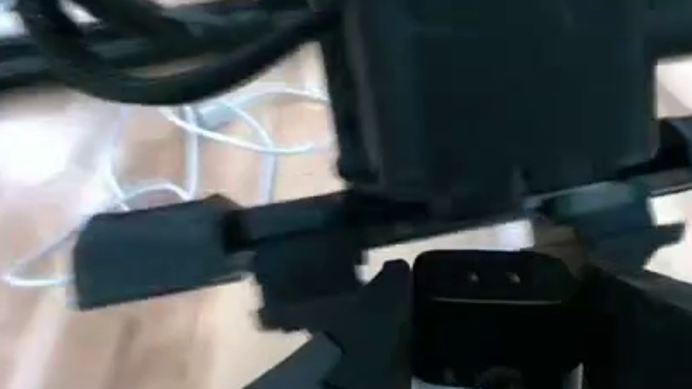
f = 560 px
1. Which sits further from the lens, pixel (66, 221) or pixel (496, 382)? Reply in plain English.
Of pixel (496, 382) and pixel (66, 221), the one with the larger depth is pixel (66, 221).
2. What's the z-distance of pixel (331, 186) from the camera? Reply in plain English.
The camera's distance to pixel (331, 186) comes out to 316mm.
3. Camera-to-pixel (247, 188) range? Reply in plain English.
From the viewpoint of this photo, pixel (247, 188) is 331mm away.
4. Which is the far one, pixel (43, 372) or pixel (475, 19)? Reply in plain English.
Seen from the camera, of pixel (43, 372) and pixel (475, 19) the further one is pixel (43, 372).
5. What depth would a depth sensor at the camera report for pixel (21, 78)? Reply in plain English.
Pixel (21, 78) lies at roughly 451mm from the camera.
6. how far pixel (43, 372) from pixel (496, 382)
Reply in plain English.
Pixel (496, 382) lies at a distance from pixel (43, 372) of about 237mm.
